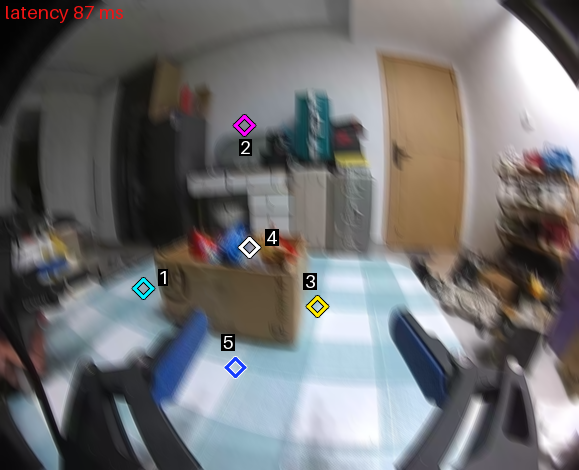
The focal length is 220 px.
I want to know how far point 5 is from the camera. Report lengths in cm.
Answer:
around 21.9 cm
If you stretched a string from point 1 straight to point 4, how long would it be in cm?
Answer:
around 30.6 cm
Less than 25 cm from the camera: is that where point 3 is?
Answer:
no
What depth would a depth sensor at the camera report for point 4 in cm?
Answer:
around 27.9 cm
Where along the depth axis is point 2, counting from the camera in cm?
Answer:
around 205.7 cm
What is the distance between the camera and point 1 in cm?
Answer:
around 38.6 cm
